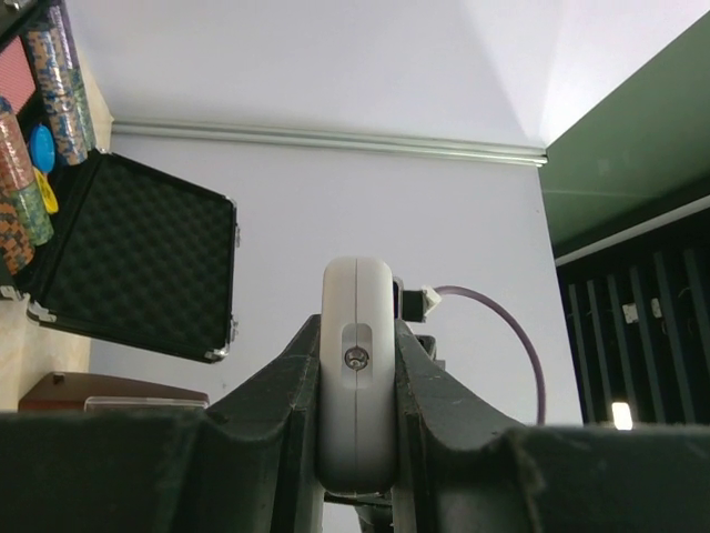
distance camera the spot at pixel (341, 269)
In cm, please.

I'd estimate 11.5 centimeters.

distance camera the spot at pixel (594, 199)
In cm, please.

I'd estimate 207.0 centimeters.

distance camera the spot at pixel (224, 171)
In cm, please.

I'd estimate 97.4 centimeters.

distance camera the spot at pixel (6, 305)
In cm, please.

I'd estimate 49.5 centimeters.

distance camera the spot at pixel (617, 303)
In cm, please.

I'd estimate 239.4 centimeters.

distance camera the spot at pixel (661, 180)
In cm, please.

I'd estimate 191.0 centimeters.

